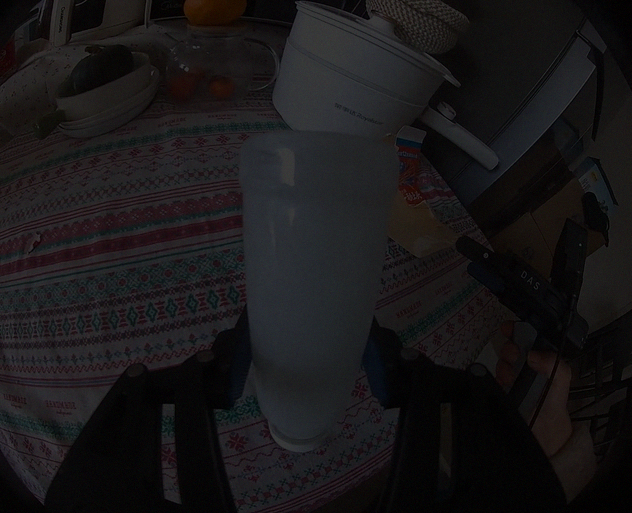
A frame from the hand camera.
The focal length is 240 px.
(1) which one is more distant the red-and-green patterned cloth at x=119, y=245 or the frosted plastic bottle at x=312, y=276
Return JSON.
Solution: {"value": "red-and-green patterned cloth"}
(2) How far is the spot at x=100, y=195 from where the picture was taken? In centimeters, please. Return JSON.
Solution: {"value_cm": 17.9}
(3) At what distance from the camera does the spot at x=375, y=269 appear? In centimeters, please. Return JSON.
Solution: {"value_cm": 8.2}
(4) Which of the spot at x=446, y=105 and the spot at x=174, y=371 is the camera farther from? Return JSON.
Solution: {"value": "spot at x=446, y=105"}
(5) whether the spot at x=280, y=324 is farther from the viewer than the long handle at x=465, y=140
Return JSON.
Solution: {"value": false}
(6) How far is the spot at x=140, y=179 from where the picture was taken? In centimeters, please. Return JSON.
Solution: {"value_cm": 20.5}
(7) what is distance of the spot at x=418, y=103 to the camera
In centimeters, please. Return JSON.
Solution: {"value_cm": 24.0}
